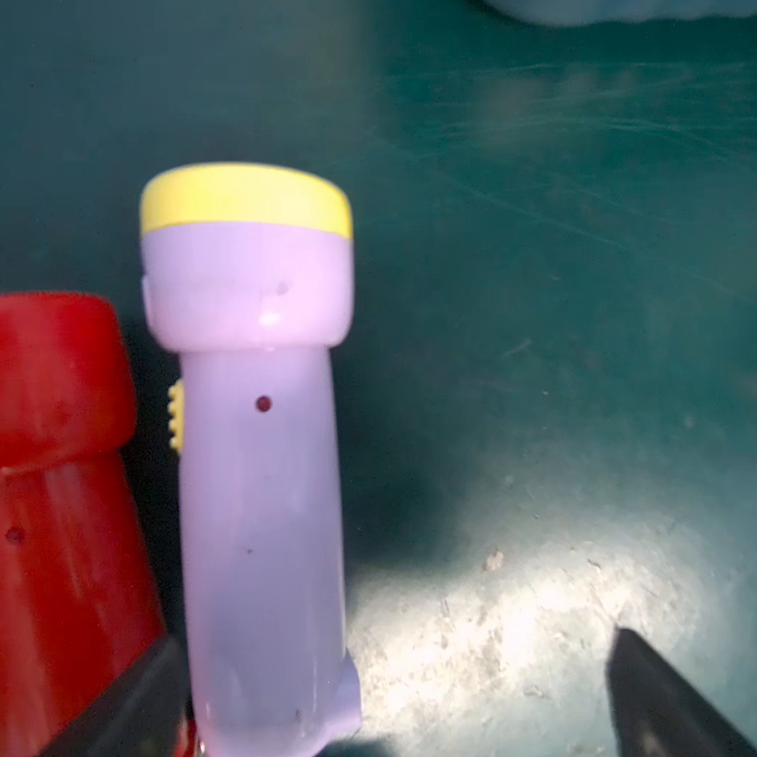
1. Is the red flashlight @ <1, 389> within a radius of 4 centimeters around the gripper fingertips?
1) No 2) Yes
1) No
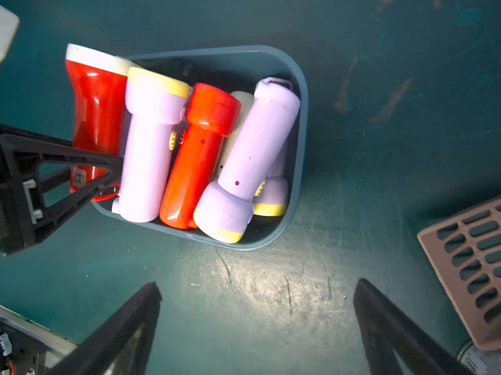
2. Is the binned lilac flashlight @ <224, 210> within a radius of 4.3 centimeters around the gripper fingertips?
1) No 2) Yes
1) No
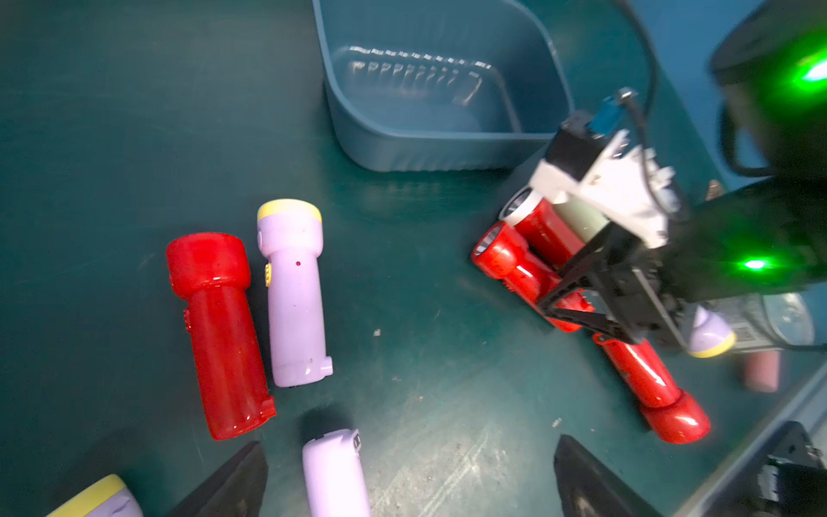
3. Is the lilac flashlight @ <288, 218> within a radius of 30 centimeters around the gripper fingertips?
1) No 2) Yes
2) Yes
